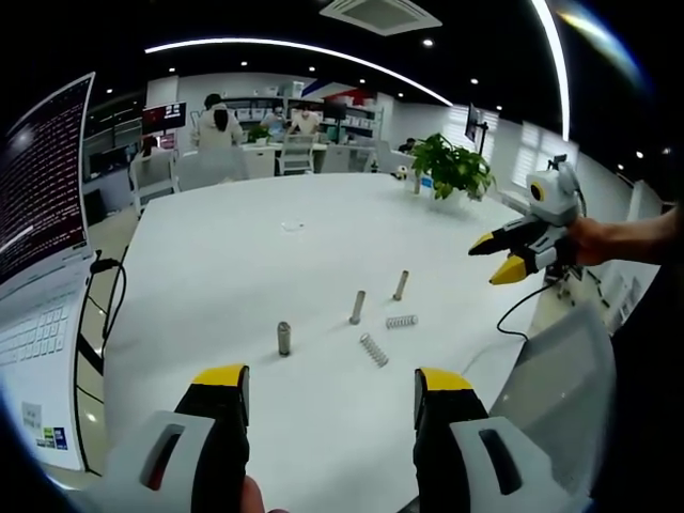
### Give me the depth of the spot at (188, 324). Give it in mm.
Maybe 288 mm.

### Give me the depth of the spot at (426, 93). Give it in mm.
Maybe 4630 mm.

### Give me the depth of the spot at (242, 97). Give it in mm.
Maybe 3828 mm.

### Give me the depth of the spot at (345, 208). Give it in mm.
Maybe 757 mm.

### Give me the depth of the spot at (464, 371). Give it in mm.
Maybe 270 mm.

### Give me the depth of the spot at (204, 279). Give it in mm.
Maybe 377 mm.

